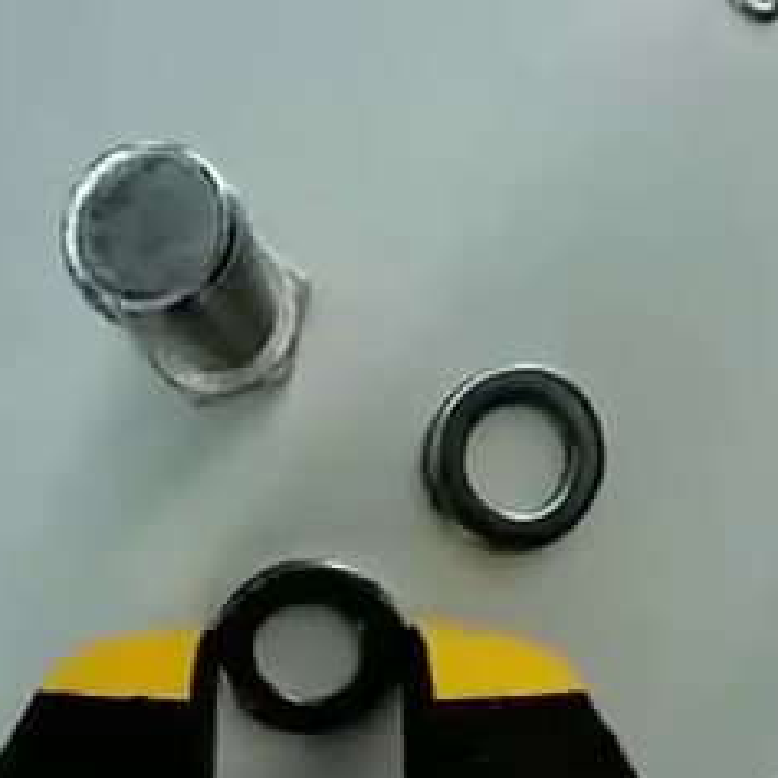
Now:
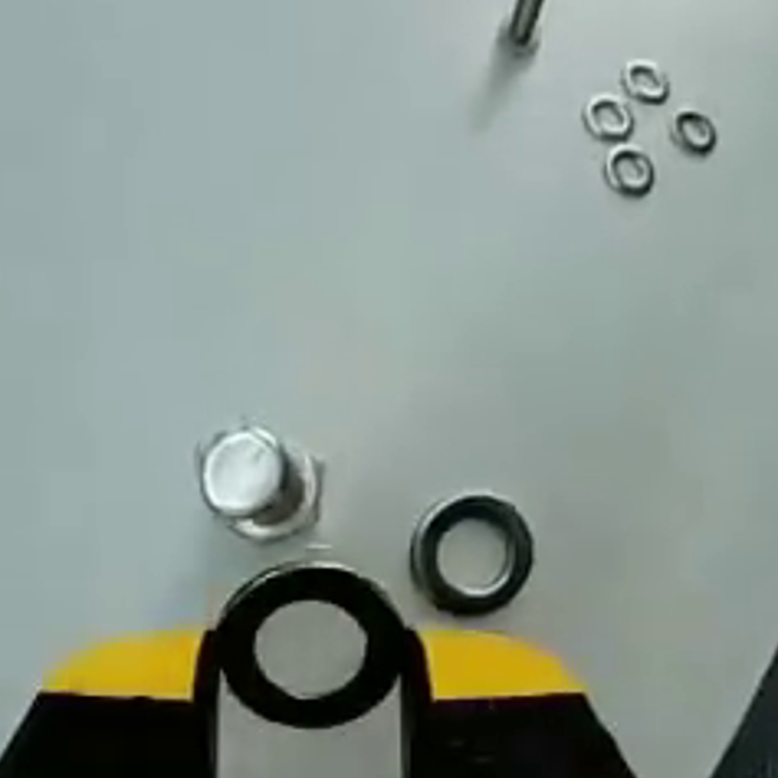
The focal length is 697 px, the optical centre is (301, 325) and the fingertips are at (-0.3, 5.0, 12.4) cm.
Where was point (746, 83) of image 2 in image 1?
out of view
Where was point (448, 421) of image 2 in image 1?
[496, 290]
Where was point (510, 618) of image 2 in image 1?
[559, 557]
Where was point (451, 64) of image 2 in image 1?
out of view
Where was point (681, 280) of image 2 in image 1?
out of view
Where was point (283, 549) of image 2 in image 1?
[235, 418]
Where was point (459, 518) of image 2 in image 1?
[500, 404]
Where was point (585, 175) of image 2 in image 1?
out of view
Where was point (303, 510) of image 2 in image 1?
[271, 353]
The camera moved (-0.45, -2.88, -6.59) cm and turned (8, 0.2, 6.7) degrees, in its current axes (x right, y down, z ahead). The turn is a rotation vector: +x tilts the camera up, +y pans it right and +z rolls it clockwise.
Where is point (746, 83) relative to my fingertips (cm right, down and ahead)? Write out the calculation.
Same point in image 1: out of view, so can't triangulate
Depth by eye ≈ 23.6 cm
Right of the camera ≈ 18.7 cm
Down from the camera ≈ -10.1 cm
Offset = (right, down, depth) - fingertips = (18.7, -10.1, 23.6) - (-0.3, 5.0, 12.4) = (19.0, -15.1, 11.2) cm
Between the fingers? no
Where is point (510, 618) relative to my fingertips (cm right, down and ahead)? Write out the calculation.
Same point in image 1: (559, 557)
Lens distortion: large, but it mostly cancels out here
Corrected for the turn = (559, 557) rotated by (-8, -0.2, -6.7) degrees = (603, 636)
Shift in x = 603 - 510 = 93 px
Pixels from centre = 603 - 301 = 302 px
Depth = (focal length × move right - pixels from centre × move ahead) / shift = (697 × (-0.45) - 302 × (-6.59)) / 93 = (-313.65 - (-1990.18)) / 93 = 1676.53 / 93 = 18.0 cm
Right of the camera ≈ 6.0 cm
Down from the camera ≈ 8.4 cm
Offset = (right, down, depth) - fingertips = (6.0, 8.4, 18.0) - (-0.3, 5.0, 12.4) = (6.3, 3.4, 5.6) cm
Between the fingers? no
